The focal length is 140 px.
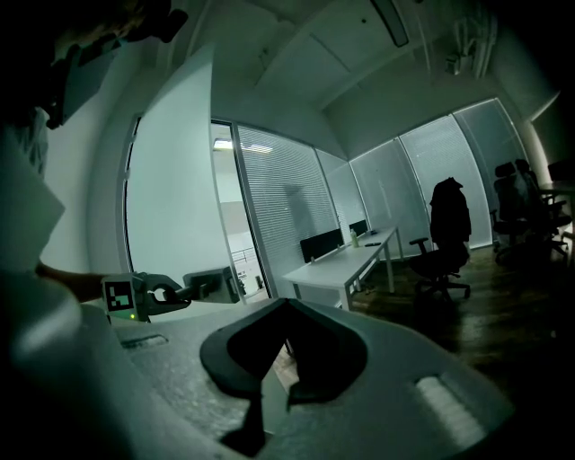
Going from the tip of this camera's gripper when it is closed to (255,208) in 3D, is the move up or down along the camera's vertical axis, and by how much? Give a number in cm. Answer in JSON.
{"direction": "up", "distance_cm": 22.8}

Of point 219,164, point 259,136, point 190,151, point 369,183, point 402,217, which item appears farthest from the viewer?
point 219,164

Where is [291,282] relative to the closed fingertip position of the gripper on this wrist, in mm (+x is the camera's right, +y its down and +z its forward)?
(37, 383, 963)

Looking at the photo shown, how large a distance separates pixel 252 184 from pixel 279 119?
1.171 metres

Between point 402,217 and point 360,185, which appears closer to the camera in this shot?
point 402,217

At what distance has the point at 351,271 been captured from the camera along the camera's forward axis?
31.33 inches

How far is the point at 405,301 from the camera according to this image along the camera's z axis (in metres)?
1.133

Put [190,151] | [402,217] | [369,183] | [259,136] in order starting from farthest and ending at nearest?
[369,183]
[402,217]
[259,136]
[190,151]

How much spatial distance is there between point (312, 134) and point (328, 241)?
1.748 m

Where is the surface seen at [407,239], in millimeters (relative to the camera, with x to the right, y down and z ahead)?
(2250, 183, 2055)

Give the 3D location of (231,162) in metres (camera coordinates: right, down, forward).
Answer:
(-1.376, -1.647, 2.954)

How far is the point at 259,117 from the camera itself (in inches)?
51.91

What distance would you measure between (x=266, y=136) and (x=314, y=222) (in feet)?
3.757

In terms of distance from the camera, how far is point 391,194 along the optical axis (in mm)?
2143

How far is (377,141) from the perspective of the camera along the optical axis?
2.036 meters

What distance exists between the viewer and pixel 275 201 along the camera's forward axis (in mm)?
1249

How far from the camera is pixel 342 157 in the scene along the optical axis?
243.1 centimetres

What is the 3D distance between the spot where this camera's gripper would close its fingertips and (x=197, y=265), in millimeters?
904

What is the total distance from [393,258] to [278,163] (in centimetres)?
276.0

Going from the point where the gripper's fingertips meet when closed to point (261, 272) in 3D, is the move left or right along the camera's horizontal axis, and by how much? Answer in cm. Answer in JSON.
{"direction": "left", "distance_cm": 20.3}

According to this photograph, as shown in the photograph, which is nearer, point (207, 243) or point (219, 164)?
point (207, 243)

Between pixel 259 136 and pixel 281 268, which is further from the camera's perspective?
pixel 259 136

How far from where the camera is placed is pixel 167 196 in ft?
2.345

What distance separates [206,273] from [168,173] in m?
0.951

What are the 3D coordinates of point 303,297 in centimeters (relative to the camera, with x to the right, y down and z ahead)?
(14.7, 65.5, 121.3)

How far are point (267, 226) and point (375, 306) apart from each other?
1.528 m

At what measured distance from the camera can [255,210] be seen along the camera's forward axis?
110.2 centimetres
